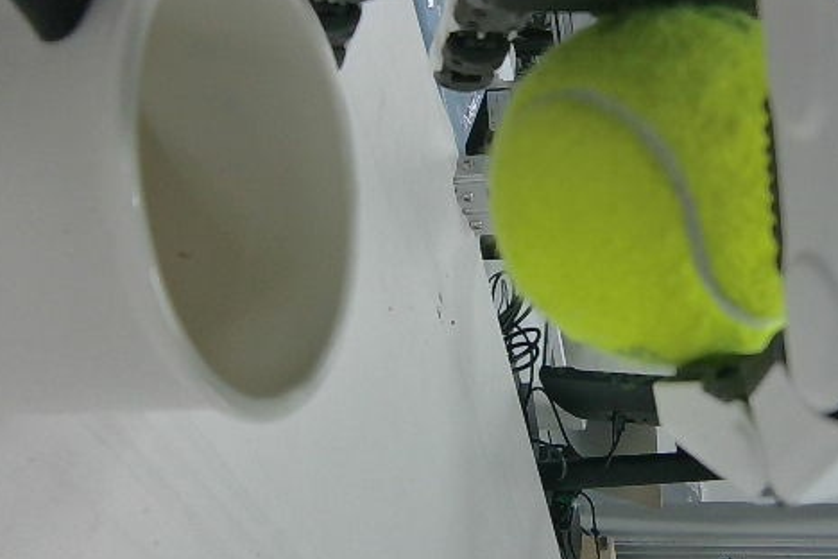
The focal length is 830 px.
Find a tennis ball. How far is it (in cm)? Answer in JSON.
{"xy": [640, 185], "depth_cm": 10.5}
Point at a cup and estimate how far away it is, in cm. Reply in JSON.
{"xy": [194, 178], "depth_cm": 20.0}
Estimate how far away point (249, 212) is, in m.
0.201
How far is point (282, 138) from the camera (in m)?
0.198
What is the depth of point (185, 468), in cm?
28.6
